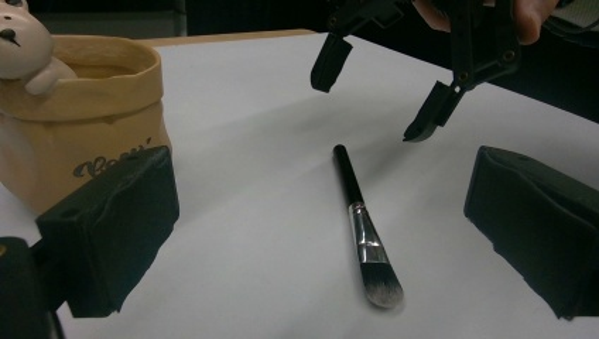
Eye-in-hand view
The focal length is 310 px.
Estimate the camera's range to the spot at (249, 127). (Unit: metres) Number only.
0.280
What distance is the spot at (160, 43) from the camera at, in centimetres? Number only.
46.7
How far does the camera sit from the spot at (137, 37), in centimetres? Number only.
167.5
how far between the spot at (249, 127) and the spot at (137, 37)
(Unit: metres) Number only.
1.771
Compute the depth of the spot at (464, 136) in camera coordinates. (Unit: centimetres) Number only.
34.9
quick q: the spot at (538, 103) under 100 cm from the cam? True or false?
true
